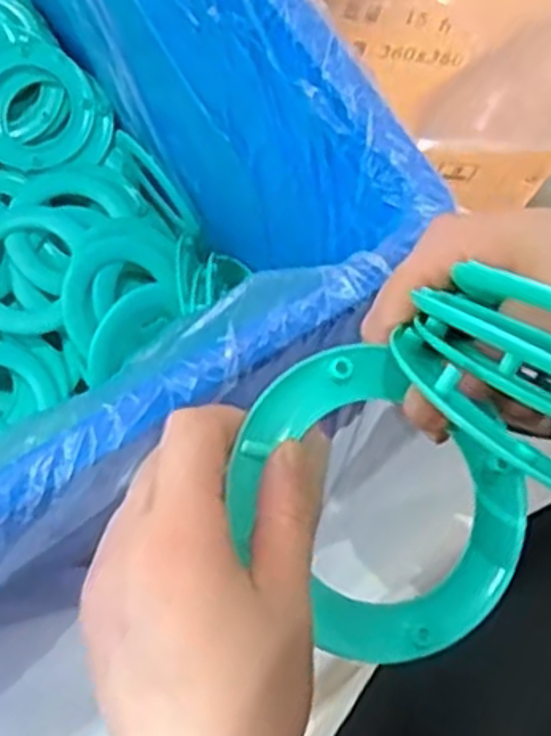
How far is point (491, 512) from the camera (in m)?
0.317
